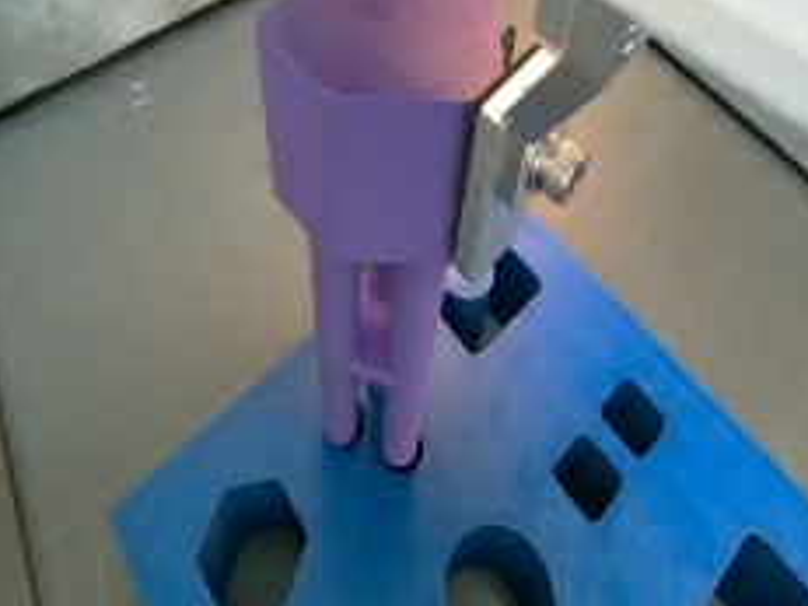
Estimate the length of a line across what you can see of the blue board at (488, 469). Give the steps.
True span ~ 26.2 cm
Opposite edges: (159, 469), (778, 469)
Span in the image = 778 - 159 = 619 px
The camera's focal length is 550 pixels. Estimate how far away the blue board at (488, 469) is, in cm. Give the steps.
Depth = focal length * true span / span in the image = 550 * 26.2 / 619 = 23.3 cm
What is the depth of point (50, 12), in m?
0.405
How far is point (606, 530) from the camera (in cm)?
21.9
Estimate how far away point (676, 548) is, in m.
0.216
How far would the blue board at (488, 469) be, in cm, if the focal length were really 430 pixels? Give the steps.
Depth = focal length * true span / span in the image = 430 * 26.2 / 619 = 18.2 cm
